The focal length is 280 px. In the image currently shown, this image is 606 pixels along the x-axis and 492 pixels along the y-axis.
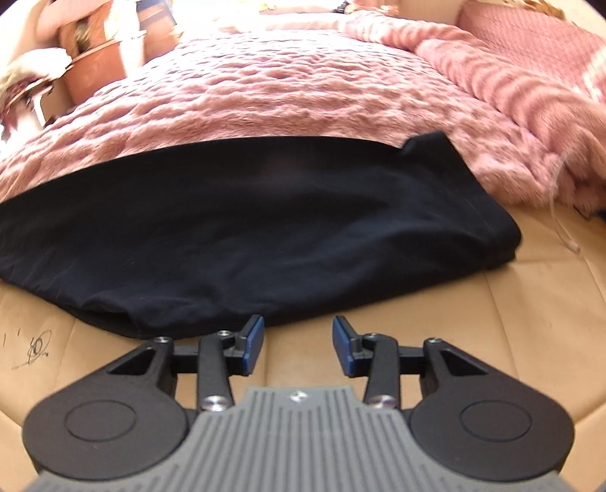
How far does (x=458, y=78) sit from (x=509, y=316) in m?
0.681

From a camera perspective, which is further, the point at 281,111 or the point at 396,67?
the point at 396,67

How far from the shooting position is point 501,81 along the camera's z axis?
37.8cm

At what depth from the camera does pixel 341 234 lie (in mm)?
254

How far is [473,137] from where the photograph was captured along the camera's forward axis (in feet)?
1.062

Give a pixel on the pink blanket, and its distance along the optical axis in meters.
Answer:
(303, 95), 0.386 meters

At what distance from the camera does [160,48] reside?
1.482 m

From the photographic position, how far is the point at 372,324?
204mm

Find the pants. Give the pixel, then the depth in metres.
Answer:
(246,235), 0.265 metres

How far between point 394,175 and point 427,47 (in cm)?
93.7

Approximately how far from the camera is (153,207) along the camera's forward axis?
10.89 inches

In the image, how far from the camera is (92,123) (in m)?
0.387

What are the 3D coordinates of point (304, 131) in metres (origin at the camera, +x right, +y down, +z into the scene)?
(0.006, -0.154, 0.335)

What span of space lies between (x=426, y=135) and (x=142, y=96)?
57.8 cm

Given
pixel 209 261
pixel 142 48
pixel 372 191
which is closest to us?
pixel 209 261

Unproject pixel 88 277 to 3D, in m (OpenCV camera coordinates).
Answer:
(-0.221, 0.024, 0.235)

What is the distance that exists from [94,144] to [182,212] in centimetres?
25.5

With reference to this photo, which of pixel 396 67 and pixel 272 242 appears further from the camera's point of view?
pixel 396 67

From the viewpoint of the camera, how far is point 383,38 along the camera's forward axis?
3.497 feet
